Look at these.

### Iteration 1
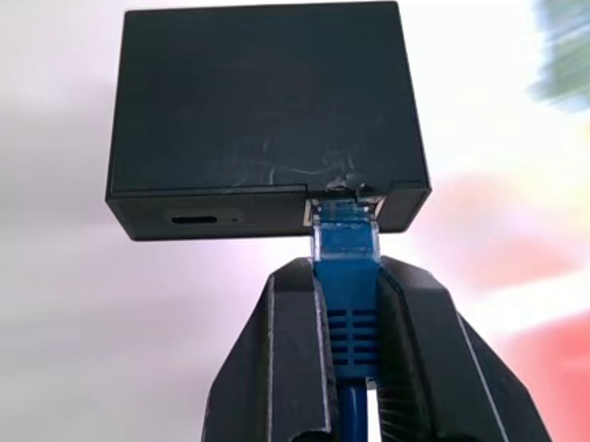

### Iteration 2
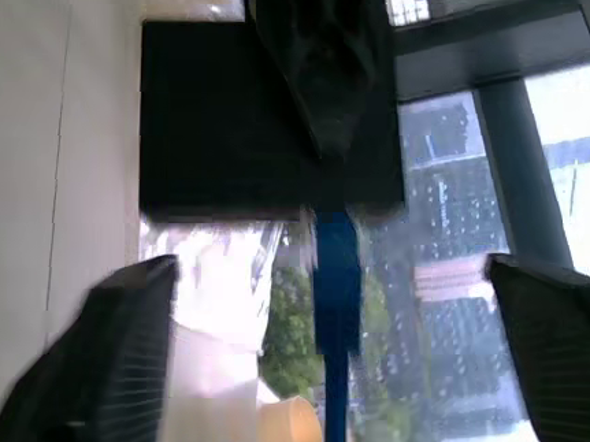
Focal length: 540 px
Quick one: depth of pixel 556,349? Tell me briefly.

It's roughly 81 millimetres from the lens.

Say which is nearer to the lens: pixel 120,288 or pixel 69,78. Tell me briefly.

pixel 120,288

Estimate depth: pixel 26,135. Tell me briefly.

314 millimetres.

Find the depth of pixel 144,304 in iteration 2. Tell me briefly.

Somewhere near 75 millimetres.

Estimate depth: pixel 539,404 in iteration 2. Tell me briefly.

Around 84 millimetres.

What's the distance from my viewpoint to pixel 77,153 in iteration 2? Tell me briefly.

Looks like 363 millimetres.

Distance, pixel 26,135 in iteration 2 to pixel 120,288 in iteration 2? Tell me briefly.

About 280 millimetres.

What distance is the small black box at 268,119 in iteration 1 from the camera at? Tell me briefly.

Roughly 100 millimetres from the viewpoint.

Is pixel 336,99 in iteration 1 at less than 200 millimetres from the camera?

yes

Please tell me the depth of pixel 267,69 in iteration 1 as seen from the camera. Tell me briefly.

About 105 millimetres from the camera.

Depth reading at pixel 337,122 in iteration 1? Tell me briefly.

Its depth is about 101 millimetres.

